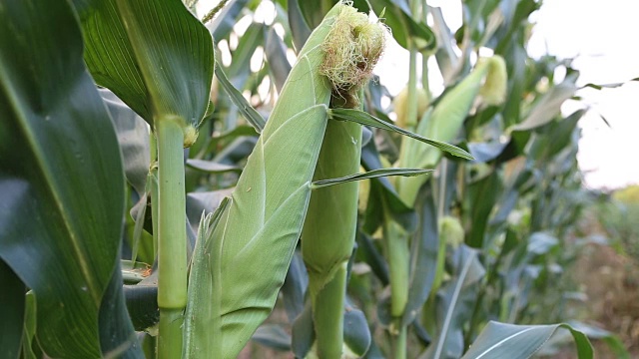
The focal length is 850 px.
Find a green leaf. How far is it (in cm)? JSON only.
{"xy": [390, 127], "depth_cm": 54.1}
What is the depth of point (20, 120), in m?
0.475
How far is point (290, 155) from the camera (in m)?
0.556
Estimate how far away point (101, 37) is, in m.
0.535
